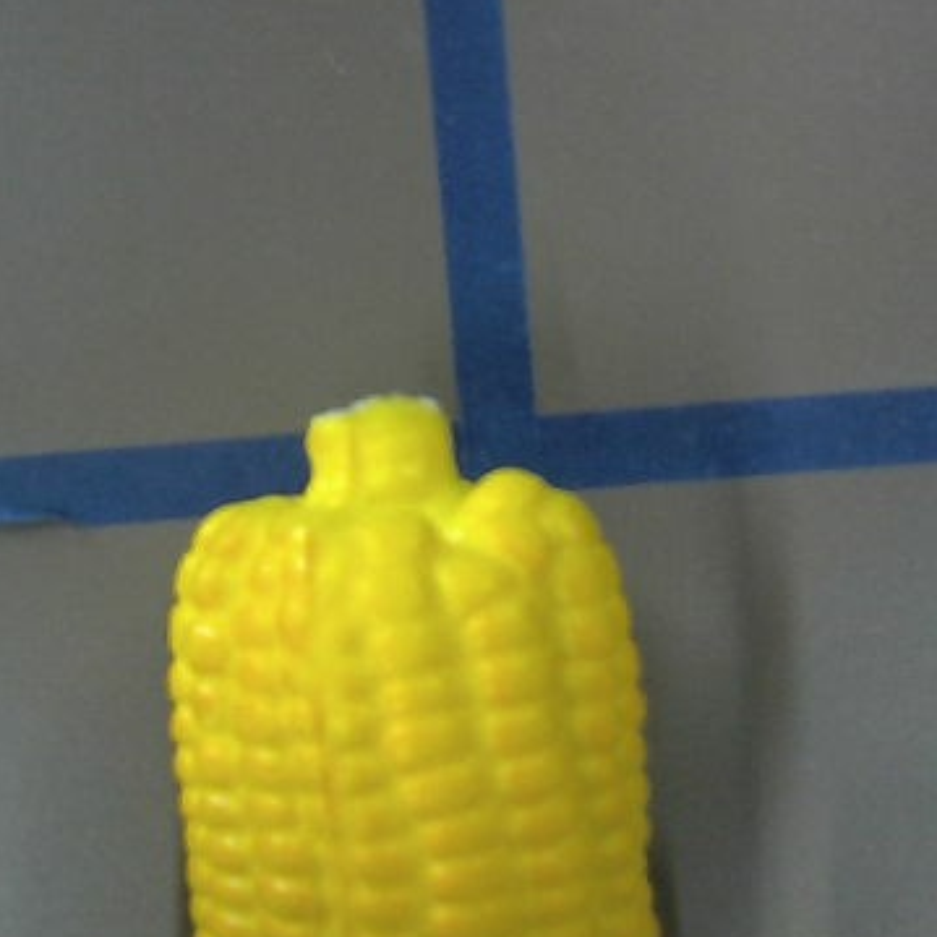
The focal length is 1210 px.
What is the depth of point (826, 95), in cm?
15.4
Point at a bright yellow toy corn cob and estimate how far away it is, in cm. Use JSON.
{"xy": [411, 708], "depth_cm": 10.9}
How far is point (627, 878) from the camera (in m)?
0.12
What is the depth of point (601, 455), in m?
0.16
